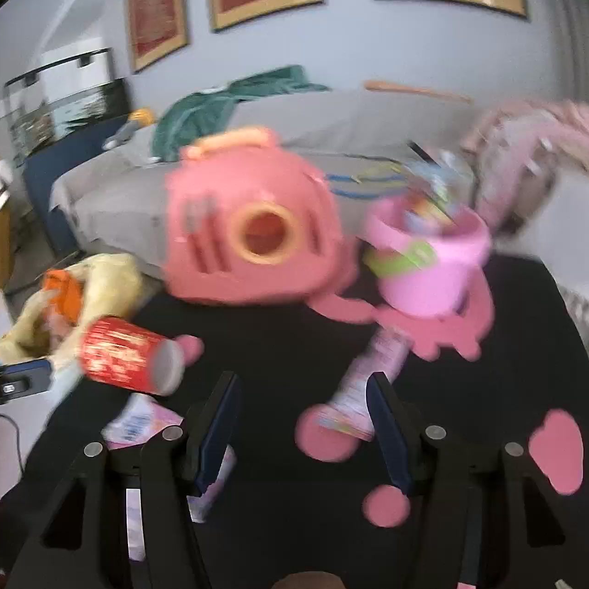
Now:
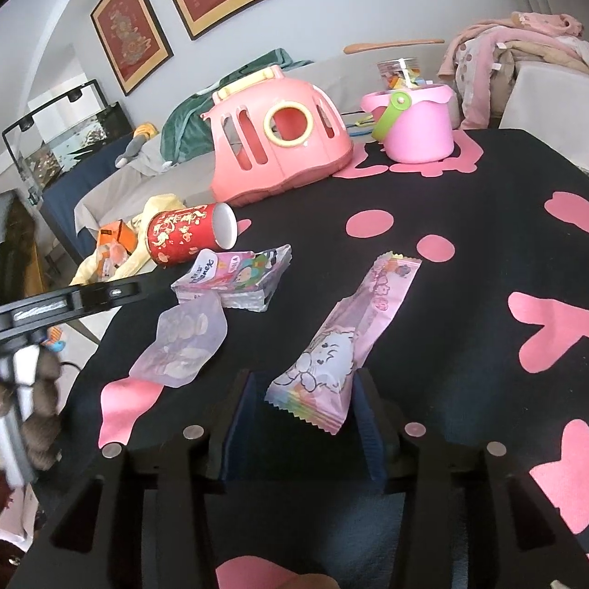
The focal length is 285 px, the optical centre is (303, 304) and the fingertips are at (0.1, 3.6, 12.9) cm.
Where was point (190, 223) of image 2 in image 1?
[124, 363]
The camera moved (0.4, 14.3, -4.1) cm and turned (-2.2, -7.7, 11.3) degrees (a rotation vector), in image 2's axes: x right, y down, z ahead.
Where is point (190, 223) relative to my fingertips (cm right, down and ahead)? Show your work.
In image 1: (124, 363)
Lens distortion: too large to triangulate
Depth by eye ≈ 25.4 cm
Right of the camera ≈ -11.0 cm
Down from the camera ≈ -7.9 cm
From the fingertips = (right, down, depth) - fingertips = (-11.0, -7.9, 25.4) - (0.1, 3.6, 12.9) = (-11.1, -11.5, 12.5) cm
Between the fingers? no
